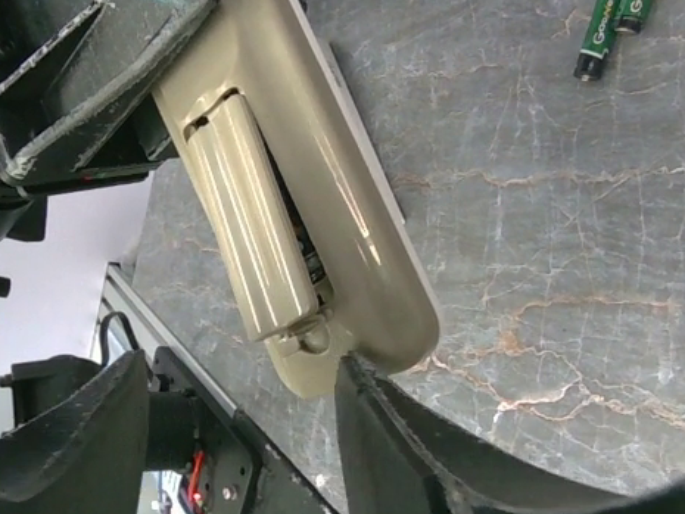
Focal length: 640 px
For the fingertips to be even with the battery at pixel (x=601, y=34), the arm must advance 149 millimeters.
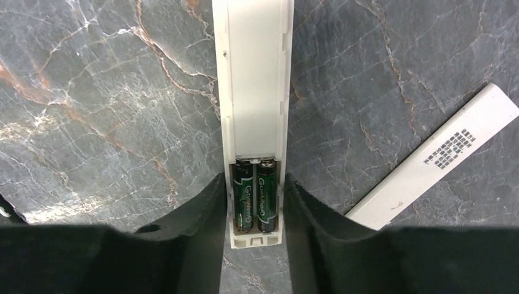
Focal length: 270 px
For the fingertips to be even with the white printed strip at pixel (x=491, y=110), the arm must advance 22 millimeters.
